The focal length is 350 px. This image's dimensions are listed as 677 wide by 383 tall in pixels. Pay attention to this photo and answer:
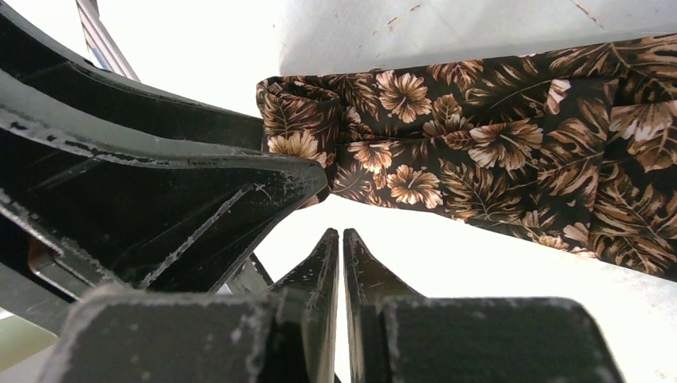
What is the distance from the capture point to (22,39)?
10.6cm

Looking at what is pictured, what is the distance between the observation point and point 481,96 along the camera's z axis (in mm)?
114

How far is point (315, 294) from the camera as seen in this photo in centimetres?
7.6

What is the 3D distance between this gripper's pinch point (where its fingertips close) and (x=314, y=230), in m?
0.09

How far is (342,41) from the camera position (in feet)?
0.51

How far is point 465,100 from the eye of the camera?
11.9 centimetres

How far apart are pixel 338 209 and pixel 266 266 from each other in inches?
6.06

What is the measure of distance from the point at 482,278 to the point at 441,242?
24 mm

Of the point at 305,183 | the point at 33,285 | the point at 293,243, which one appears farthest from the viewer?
the point at 293,243

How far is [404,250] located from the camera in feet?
0.59

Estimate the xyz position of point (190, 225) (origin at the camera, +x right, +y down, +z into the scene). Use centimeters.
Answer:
(-5.0, 1.1, 11.3)

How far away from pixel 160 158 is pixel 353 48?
0.321 ft

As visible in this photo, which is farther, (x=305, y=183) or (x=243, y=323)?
(x=305, y=183)

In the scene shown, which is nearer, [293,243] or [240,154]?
[240,154]

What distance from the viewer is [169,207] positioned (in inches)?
4.19

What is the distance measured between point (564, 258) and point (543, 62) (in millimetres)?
69

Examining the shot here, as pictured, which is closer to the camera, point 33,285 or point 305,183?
point 33,285

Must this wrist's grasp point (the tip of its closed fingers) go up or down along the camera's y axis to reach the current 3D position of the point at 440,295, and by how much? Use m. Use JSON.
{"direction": "down", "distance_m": 0.035}

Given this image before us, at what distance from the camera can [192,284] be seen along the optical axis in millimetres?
120

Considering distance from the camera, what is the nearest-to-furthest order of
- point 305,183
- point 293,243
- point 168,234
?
point 168,234
point 305,183
point 293,243

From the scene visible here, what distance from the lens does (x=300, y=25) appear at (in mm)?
171

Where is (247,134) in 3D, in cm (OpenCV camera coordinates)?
(-4.5, -2.8, 16.6)

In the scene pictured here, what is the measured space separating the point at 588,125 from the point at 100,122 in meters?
0.13

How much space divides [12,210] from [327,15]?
135 mm

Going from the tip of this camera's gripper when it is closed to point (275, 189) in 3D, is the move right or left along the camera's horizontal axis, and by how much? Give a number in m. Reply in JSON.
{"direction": "left", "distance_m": 0.024}

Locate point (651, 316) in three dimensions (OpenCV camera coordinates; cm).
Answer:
(9.9, 4.0, 10.9)

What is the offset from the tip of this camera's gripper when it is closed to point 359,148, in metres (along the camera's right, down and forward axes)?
(0.009, -0.039, 0.014)
